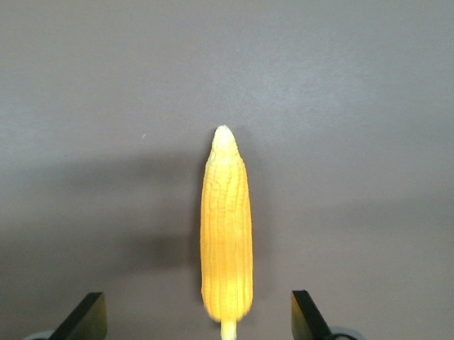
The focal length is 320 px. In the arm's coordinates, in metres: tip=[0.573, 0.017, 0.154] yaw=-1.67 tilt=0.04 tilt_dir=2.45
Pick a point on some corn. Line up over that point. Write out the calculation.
Corn: pixel (227, 248)
Spot straight below the gripper: (209, 231)
Error right in the picture ~ 0.015 m
Error up in the picture ~ -0.015 m
Picture right, in the arm's axes = (cos(yaw), sin(yaw)) = (cos(-1.67), sin(-1.67)) = (-0.099, -0.995)
Picture up, in the arm's axes = (-sin(yaw), cos(yaw)) = (0.995, -0.099)
Move = error right * picture right + error up * picture up = 0.015 * (-0.099, -0.995) + (-0.015) * (0.995, -0.099) = (-0.016, -0.013) m
Target = tip + move = (0.573, 0.017) + (-0.016, -0.013) = (0.557, 0.004) m
Distance to move = sqrt((-0.016)**2 + (-0.013)**2) = 0.021 m
Already lined up (within 0.02 m)? 0.021 >= 0.02, so no
